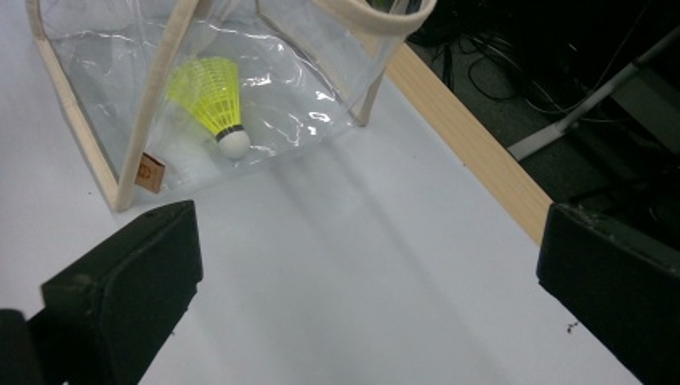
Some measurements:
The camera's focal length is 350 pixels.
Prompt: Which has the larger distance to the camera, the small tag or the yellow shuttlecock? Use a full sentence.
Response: Between the small tag and the yellow shuttlecock, the greater distance from the camera belongs to the yellow shuttlecock.

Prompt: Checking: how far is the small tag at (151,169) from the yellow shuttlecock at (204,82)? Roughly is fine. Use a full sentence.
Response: The 3D distance between the small tag at (151,169) and the yellow shuttlecock at (204,82) comes to 9 cm.

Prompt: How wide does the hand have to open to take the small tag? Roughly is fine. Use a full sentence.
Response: For the small tag, the width is 2 cm.

